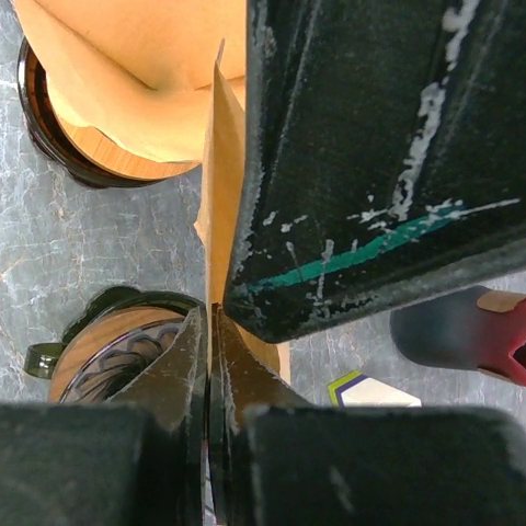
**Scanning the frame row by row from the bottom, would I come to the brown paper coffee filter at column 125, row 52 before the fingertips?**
no

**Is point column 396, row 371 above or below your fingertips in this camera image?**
below

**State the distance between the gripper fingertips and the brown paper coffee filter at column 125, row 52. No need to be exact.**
roughly 14 cm

